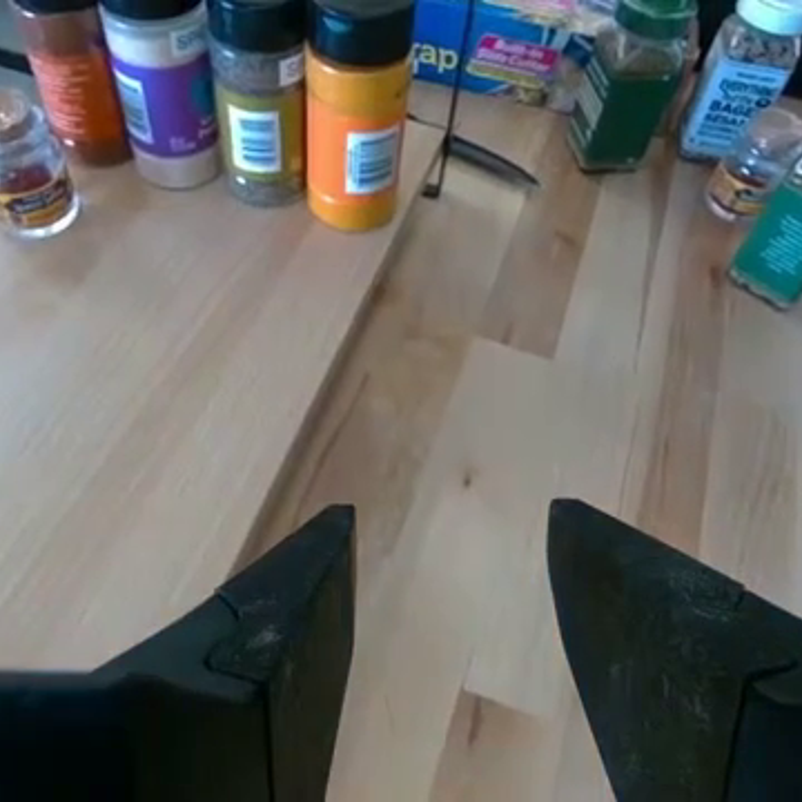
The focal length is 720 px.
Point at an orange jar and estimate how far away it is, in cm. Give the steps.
Location: (341, 112)
Edge pixels: (307, 111), (403, 117)
Size in the image = √((403 - 307)² + (117 - 111)²) = 96 px
Real size ≈ 4.2 cm
Distance from the camera = focal length · real size / size in the image = 720 · 4.2 / 96 = 31.5 cm
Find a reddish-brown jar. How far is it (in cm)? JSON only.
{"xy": [74, 74], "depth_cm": 33.8}
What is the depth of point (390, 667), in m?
0.29
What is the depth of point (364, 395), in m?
0.37
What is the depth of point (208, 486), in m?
0.28
